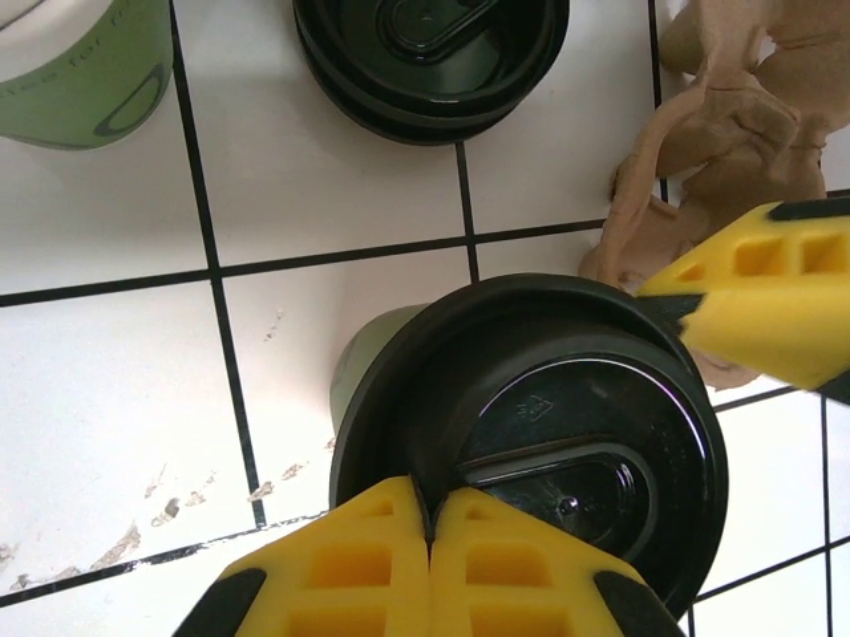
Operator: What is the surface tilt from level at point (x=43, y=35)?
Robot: approximately 82 degrees
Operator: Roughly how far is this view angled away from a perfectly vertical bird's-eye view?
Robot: approximately 19 degrees
